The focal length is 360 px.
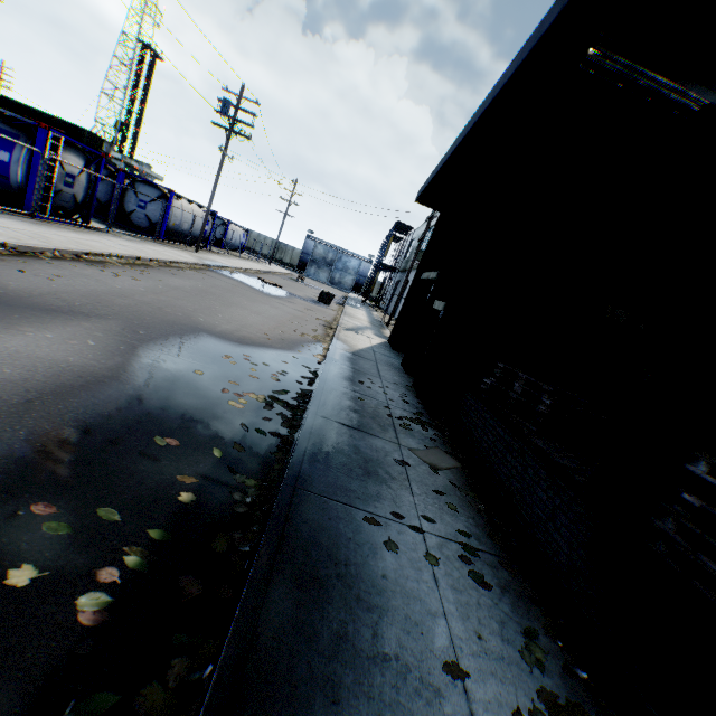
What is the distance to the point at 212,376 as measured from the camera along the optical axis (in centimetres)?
576

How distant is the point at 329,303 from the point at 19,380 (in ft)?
70.3

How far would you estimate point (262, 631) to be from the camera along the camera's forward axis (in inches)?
81.4

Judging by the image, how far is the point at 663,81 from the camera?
4.23 m

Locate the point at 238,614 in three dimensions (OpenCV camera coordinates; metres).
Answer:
(-0.70, 1.51, 2.11)

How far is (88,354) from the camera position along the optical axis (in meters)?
4.91

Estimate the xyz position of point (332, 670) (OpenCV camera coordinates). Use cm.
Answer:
(-14, 176, 201)

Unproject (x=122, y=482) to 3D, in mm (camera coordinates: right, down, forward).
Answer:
(-1966, 1041, 2988)

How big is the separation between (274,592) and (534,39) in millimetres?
6698

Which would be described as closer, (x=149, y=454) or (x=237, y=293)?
(x=149, y=454)

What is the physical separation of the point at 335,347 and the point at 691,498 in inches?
343

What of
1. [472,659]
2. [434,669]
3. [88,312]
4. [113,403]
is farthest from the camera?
[88,312]

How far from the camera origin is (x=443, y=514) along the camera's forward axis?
404 centimetres

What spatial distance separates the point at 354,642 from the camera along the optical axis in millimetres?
2211

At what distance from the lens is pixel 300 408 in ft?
19.0

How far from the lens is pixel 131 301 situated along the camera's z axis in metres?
8.01

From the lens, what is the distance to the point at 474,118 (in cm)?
692

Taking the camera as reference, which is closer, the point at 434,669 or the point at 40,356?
the point at 434,669

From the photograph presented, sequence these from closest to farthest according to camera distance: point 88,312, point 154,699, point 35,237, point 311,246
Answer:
point 154,699
point 88,312
point 35,237
point 311,246

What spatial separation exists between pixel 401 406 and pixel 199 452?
4461mm

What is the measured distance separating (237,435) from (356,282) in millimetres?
57132

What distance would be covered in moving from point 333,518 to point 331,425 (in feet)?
6.56

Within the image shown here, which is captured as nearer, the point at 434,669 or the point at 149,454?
the point at 434,669
